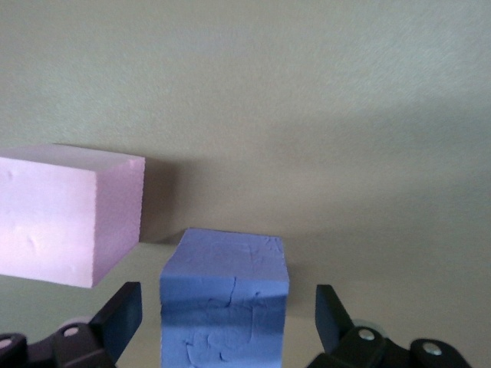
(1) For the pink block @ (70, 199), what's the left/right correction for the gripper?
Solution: 7.1 cm left
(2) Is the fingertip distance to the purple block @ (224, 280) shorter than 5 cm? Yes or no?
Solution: yes
